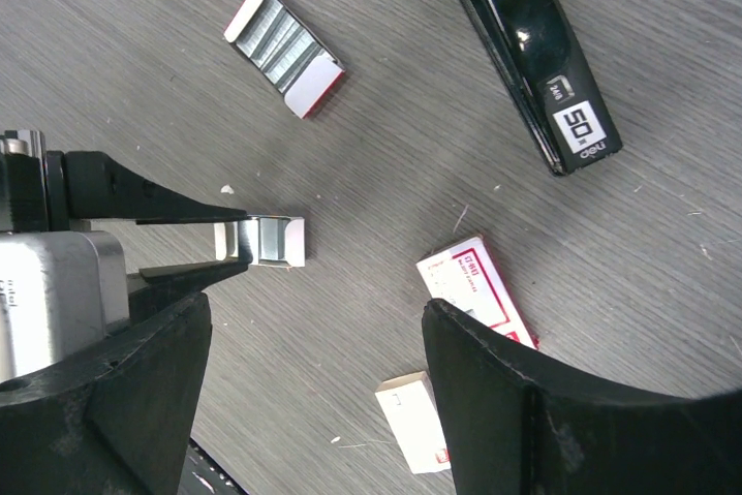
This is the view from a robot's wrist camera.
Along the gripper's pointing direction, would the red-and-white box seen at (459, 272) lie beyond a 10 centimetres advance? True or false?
false
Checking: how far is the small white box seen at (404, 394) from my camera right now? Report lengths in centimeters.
26 centimetres
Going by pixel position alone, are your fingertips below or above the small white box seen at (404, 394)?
above
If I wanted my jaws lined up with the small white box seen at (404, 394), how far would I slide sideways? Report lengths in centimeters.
right: 5 centimetres
